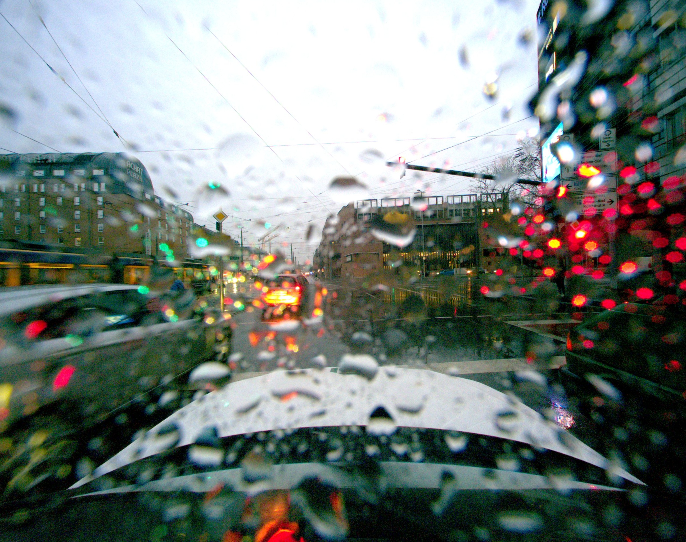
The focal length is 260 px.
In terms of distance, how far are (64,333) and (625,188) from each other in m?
17.8

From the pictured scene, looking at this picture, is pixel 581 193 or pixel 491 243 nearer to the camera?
pixel 581 193

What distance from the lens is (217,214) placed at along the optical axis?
1054 centimetres

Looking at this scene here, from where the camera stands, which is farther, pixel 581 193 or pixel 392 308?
pixel 581 193

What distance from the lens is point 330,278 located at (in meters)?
72.0

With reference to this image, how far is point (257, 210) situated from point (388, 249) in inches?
2242

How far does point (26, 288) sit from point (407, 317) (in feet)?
25.7

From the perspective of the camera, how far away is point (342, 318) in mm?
8261

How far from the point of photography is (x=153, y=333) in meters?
2.85

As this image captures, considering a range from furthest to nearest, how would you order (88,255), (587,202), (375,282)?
(375,282)
(88,255)
(587,202)

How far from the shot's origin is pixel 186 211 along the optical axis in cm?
1002

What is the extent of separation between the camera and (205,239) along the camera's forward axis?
34.2 ft

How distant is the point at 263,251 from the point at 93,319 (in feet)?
29.7

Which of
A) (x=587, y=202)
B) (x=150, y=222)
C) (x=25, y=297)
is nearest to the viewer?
(x=25, y=297)

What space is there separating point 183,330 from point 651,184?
17.2m

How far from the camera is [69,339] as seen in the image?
2.09 m

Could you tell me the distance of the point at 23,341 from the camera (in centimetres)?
186

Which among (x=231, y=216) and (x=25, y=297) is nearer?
(x=25, y=297)

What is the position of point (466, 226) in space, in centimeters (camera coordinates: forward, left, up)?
(4616, -2139, 761)

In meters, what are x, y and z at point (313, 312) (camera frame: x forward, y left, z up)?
(9.55, 1.29, -1.58)

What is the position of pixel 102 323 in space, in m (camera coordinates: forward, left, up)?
(2.41, 2.30, -0.50)

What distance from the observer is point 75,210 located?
52.3 metres

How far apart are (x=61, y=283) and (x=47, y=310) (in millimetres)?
244
